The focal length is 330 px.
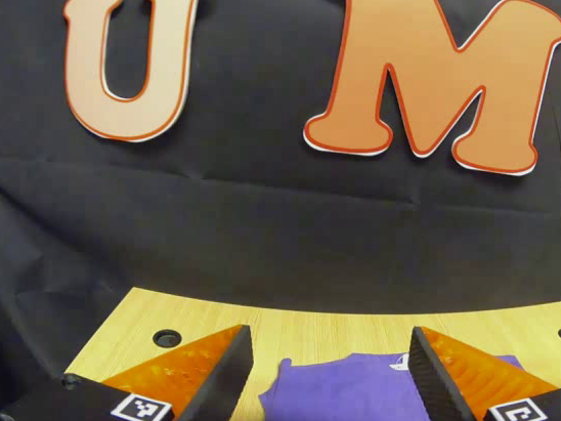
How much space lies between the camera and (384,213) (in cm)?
48.3

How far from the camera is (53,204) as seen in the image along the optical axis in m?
0.580

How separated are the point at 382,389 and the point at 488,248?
344mm

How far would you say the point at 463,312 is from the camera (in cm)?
61.2

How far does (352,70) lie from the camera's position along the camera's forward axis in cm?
37.7

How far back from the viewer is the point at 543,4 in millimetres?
277

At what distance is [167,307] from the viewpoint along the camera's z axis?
0.676 meters

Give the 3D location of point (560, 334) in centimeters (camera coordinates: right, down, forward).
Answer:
(62.4, 34.4, 49.4)

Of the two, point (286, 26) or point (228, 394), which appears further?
point (286, 26)

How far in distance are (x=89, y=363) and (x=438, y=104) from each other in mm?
778

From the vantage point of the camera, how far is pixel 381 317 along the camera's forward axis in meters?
0.641

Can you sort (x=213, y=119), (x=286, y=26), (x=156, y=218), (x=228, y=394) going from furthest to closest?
(x=156, y=218)
(x=213, y=119)
(x=286, y=26)
(x=228, y=394)

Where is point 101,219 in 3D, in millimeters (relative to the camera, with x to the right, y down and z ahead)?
(-356, 24, 582)

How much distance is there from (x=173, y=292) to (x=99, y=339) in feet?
0.695

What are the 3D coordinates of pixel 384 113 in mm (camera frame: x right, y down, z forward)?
(136, -147, 402)

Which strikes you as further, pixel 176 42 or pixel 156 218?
pixel 156 218

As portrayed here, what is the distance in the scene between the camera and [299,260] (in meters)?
0.557

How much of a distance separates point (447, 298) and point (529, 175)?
313mm

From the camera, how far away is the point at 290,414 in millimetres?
432

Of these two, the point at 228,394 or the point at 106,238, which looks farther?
the point at 106,238

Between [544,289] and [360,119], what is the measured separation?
0.567 m

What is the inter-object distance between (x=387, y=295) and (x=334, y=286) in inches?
4.13

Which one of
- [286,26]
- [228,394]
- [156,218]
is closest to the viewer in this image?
[228,394]
